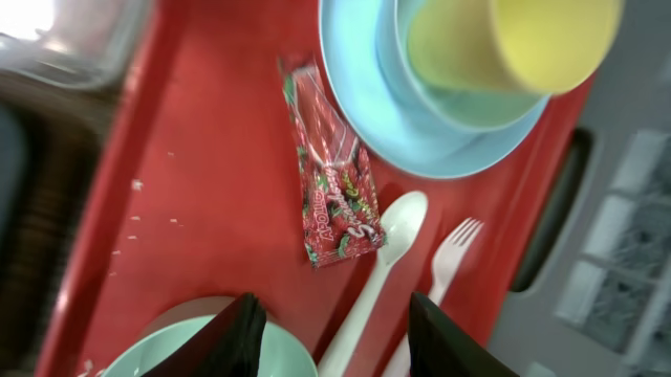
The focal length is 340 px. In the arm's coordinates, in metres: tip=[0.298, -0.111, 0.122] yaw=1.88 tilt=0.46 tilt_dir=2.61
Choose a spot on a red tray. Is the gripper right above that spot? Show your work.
Red tray: at (201, 141)
Going straight down, the gripper lands at: (263, 213)
Error right in the image ~ -0.034 m
Error up in the image ~ 0.044 m
Image right, in the arm's axes = (cos(yaw), sin(yaw)) = (cos(1.88), sin(1.88)) = (-0.304, 0.953)
Image up, in the arm's axes = (-sin(yaw), cos(yaw)) = (-0.953, -0.304)
Move = error right * image right + error up * image up = -0.034 * (-0.304, 0.953) + 0.044 * (-0.953, -0.304) = (-0.032, -0.046) m
Goal = tip + move = (0.298, -0.111) + (-0.032, -0.046) = (0.266, -0.157) m
Distance to move = sqrt((-0.032)**2 + (-0.046)**2) = 0.056 m
Lined up (within 0.02 m)? 0.056 >= 0.02, so no
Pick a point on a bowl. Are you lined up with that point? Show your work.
Bowl: at (474, 111)
Going straight down, the gripper lands at: (263, 213)
Error right in the image ~ 0.120 m
Error up in the image ~ 0.064 m
Image right, in the arm's axes = (cos(yaw), sin(yaw)) = (cos(1.88), sin(1.88)) = (-0.304, 0.953)
Image up, in the arm's axes = (-sin(yaw), cos(yaw)) = (-0.953, -0.304)
Move = error right * image right + error up * image up = 0.120 * (-0.304, 0.953) + 0.064 * (-0.953, -0.304) = (-0.097, 0.095) m
Goal = tip + move = (0.298, -0.111) + (-0.097, 0.095) = (0.201, -0.016) m
Distance to move = sqrt((-0.097)**2 + 0.095**2) = 0.136 m
Lined up (within 0.02 m)? 0.136 >= 0.02, so no
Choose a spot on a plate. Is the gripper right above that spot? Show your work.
Plate: at (432, 151)
Going straight down, the gripper lands at: (263, 213)
Error right in the image ~ 0.118 m
Error up in the image ~ 0.039 m
Image right, in the arm's axes = (cos(yaw), sin(yaw)) = (cos(1.88), sin(1.88)) = (-0.304, 0.953)
Image up, in the arm's axes = (-sin(yaw), cos(yaw)) = (-0.953, -0.304)
Move = error right * image right + error up * image up = 0.118 * (-0.304, 0.953) + 0.039 * (-0.953, -0.304) = (-0.073, 0.101) m
Goal = tip + move = (0.298, -0.111) + (-0.073, 0.101) = (0.225, -0.010) m
Distance to move = sqrt((-0.073)**2 + 0.101**2) = 0.125 m
Lined up (within 0.02 m)? 0.125 >= 0.02, so no
